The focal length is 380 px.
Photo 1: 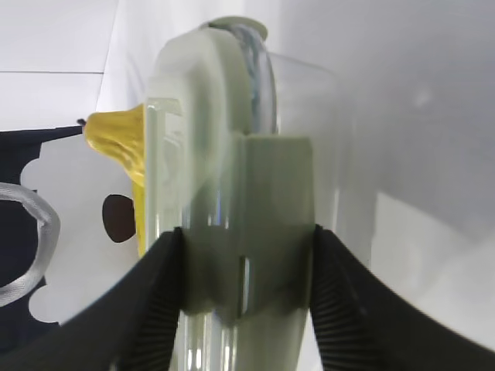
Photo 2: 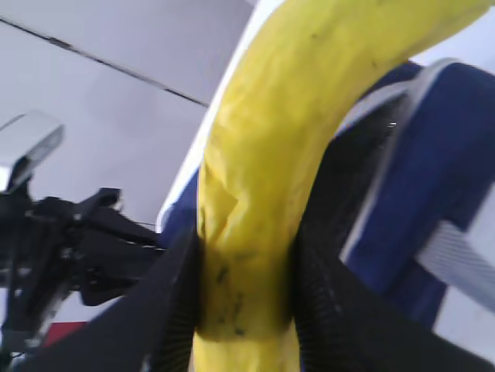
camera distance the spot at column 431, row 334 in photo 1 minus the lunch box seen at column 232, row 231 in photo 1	-38 mm.
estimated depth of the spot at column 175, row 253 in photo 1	101 mm.
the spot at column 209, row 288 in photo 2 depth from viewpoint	102 mm.
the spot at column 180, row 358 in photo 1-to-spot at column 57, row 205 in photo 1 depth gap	290 mm.
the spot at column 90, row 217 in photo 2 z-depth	254 mm.
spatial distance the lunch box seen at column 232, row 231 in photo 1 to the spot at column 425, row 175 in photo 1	72 mm.
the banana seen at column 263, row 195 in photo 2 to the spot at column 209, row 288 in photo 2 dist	30 mm.
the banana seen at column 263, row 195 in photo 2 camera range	94 mm.
